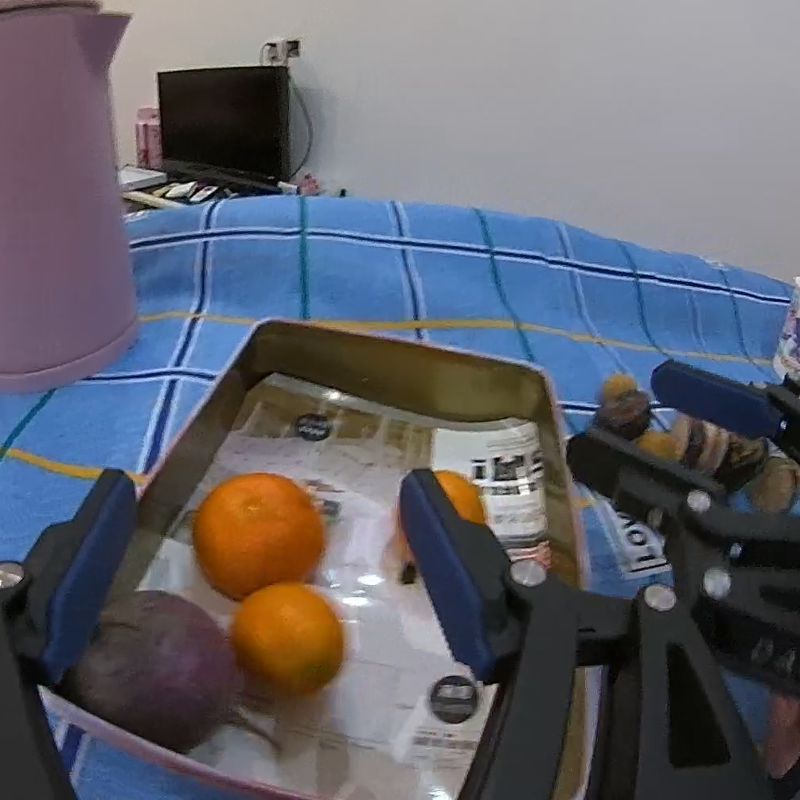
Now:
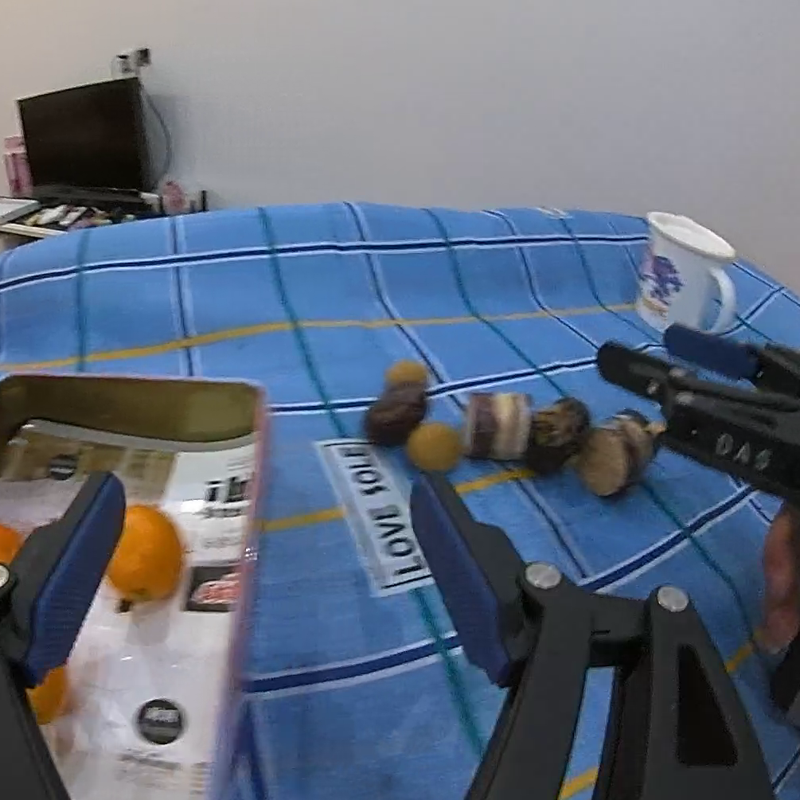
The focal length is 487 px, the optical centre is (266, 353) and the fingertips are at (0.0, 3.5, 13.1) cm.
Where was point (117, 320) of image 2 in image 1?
[342, 290]
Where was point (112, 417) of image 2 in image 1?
[370, 383]
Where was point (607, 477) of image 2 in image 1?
[774, 500]
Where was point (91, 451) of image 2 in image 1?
[343, 415]
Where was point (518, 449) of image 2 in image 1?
[715, 464]
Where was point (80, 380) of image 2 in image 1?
[359, 338]
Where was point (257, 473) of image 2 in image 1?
[551, 455]
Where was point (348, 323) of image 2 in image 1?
[559, 332]
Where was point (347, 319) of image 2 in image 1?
[558, 328]
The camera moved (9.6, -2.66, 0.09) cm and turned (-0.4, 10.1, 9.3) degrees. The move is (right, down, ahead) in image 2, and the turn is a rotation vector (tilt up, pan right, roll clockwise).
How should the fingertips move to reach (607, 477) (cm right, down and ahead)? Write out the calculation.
Same point in image 1: (774, 500)
Lens distortion: large, but it mostly cancels out here
Without the rotation = (774, 500) rotated by (0.4, -10.1, -9.3) degrees = (634, 410)
Parallax in y = 410 − 477 = -67 px
Pixels from centre = 410 − 353 = 57 px
Depth = (focal length × move down − pixels from centre × move ahead) / parallax = (487 × (-2.66) − 57 × 0.09) / (-67) = (-1295.42 − 5.13) / (-67) = -1300.55 / (-67) = 19.4 cm
Right of the camera ≈ 17.0 cm
Down from the camera ≈ 6.2 cm
From the fingertips = (right, down, depth) − fingertips = (17.0, 6.2, 19.4) − (0.0, 3.5, 13.1) = (17.0, 2.7, 6.3) cm
Between the fingers? no
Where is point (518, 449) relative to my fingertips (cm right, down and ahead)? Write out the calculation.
Same point in image 1: (715, 464)
Lens distortion: too large to triangulate
Estimated depth ≈ 22.4 cm
Right of the camera ≈ 13.0 cm
Down from the camera ≈ 5.0 cm
From the fingertips = (right, down, depth) − fingertips = (13.0, 5.0, 22.4) − (0.0, 3.5, 13.1) = (13.0, 1.5, 9.3) cm
Between the fingers? no
